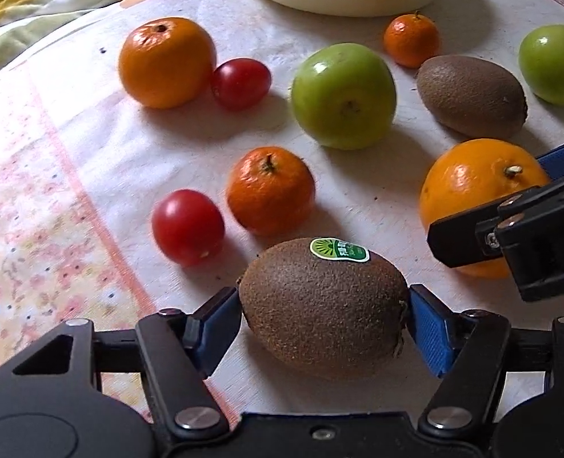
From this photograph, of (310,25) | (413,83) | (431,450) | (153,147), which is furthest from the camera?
(310,25)

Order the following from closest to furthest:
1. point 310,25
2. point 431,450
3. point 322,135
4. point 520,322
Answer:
point 431,450 → point 520,322 → point 322,135 → point 310,25

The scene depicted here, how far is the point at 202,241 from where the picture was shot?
0.552 ft

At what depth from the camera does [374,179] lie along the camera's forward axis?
20.3cm

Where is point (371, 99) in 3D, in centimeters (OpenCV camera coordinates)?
(4.0, -5.9, 18.5)

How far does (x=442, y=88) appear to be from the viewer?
0.202 m

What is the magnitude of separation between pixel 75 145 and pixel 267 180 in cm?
12.7

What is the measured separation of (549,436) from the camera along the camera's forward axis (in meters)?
0.050

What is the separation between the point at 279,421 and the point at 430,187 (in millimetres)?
125

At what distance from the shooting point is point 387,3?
0.817ft

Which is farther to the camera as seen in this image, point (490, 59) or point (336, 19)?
point (336, 19)

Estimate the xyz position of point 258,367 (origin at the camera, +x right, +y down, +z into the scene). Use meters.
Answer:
(-0.010, 0.053, 0.157)

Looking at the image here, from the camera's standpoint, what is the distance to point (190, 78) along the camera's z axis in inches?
8.40

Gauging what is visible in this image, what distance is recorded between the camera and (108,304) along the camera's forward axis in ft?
0.564

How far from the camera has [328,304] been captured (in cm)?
12.4

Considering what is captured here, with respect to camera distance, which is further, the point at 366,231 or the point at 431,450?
the point at 366,231

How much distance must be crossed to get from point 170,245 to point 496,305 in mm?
138

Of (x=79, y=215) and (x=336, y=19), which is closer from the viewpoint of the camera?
(x=79, y=215)

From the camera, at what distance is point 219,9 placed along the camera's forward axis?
0.947ft

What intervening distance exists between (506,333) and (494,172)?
0.080 metres

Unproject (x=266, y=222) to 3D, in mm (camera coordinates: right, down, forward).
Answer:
(-6, -3, 174)

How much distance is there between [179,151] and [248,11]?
141 mm

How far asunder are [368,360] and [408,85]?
179 millimetres
